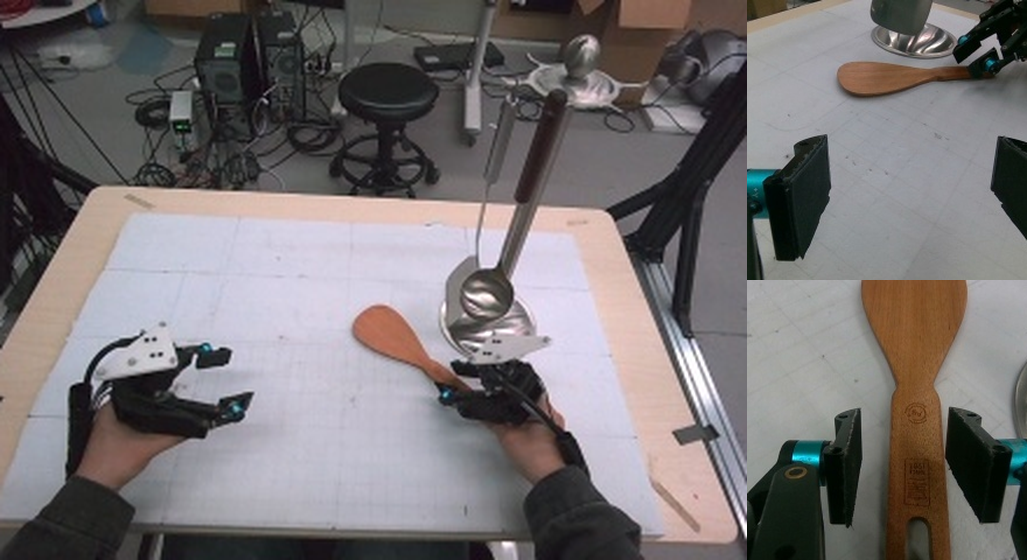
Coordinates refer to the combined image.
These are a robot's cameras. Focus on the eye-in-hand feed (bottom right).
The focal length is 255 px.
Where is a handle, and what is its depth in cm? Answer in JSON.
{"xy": [914, 473], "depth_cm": 10.8}
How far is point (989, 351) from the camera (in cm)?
15.9
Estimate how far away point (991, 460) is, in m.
0.067
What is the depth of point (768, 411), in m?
0.136
